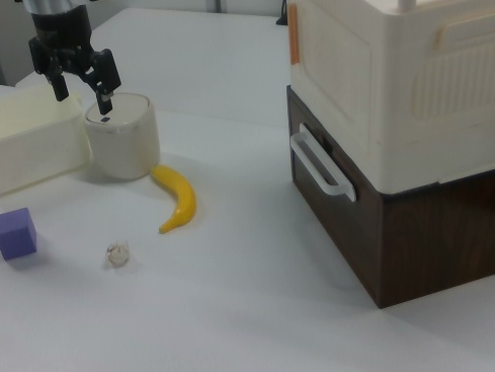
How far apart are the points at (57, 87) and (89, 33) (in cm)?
12.5
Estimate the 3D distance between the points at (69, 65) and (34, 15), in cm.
8.3
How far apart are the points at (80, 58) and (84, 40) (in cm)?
2.8
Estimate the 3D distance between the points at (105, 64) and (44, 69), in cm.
13.5
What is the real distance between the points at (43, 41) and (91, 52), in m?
0.068
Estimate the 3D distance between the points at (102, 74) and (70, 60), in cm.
5.4
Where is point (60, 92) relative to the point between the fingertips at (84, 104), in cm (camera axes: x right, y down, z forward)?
-4.0, -2.0, 1.1
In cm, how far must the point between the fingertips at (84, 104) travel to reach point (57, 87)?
5.1
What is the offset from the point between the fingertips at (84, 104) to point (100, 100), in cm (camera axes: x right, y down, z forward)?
3.2, -0.3, -4.6
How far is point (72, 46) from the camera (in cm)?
85.0
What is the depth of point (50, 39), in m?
0.842
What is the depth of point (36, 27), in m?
0.849
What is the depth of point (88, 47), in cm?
86.9
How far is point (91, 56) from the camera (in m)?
0.864
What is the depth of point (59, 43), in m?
0.843
